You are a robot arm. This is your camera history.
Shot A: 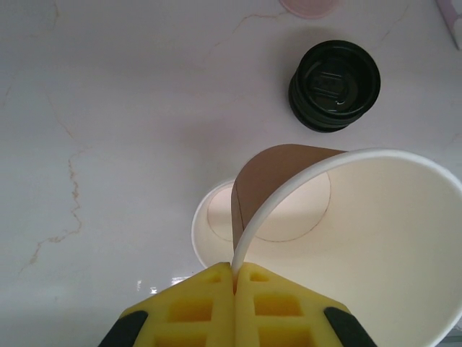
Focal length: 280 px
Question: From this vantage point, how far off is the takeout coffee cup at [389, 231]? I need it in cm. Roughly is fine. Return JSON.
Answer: {"answer_cm": 13}

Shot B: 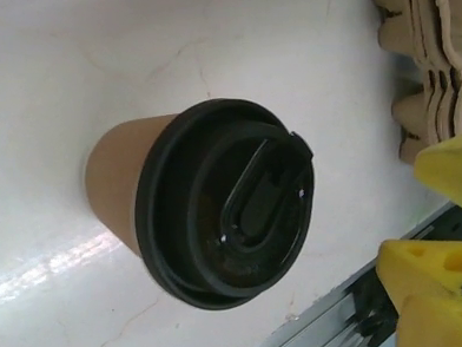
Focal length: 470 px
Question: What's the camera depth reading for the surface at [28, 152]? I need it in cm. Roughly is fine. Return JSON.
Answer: {"answer_cm": 23}

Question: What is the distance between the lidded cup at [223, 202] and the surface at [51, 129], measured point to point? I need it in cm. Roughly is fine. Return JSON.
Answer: {"answer_cm": 11}

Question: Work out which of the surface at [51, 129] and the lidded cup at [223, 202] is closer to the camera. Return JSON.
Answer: {"answer": "lidded cup at [223, 202]"}

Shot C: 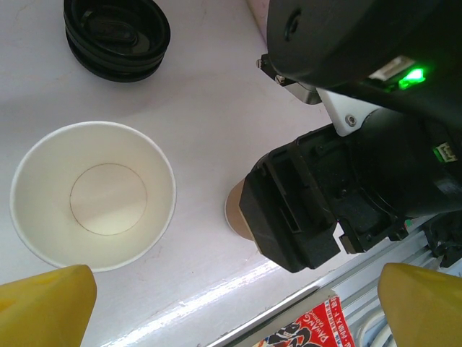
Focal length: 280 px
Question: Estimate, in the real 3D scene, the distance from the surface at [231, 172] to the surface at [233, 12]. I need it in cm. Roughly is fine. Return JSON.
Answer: {"answer_cm": 20}

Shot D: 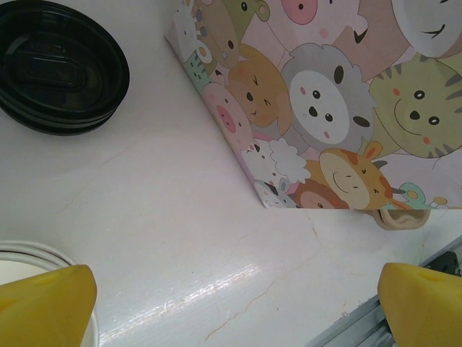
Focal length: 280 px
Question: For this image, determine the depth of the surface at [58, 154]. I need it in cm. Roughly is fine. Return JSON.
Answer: {"answer_cm": 23}

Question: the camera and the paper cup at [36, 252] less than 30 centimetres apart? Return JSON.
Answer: {"answer": true}

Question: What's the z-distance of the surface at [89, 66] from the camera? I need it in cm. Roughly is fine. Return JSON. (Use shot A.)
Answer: {"answer_cm": 33}

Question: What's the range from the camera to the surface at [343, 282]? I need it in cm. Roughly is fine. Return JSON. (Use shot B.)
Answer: {"answer_cm": 42}

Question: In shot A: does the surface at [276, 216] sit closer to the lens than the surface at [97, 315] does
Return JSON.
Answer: {"answer": true}

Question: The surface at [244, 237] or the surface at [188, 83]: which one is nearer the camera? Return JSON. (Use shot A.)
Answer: {"answer": "surface at [244, 237]"}

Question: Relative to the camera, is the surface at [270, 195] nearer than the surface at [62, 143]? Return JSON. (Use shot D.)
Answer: {"answer": false}

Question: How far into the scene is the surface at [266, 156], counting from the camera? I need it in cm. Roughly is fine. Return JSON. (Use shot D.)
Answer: {"answer_cm": 25}

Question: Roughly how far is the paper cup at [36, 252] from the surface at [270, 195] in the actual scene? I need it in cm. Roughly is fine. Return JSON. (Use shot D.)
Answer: {"answer_cm": 20}

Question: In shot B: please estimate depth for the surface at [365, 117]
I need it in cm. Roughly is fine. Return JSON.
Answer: {"answer_cm": 41}

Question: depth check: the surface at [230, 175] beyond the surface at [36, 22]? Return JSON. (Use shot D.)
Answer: {"answer": true}

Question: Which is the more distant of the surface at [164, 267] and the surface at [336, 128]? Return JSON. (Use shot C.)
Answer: {"answer": "surface at [164, 267]"}

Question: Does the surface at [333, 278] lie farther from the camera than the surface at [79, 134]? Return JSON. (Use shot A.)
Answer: {"answer": false}

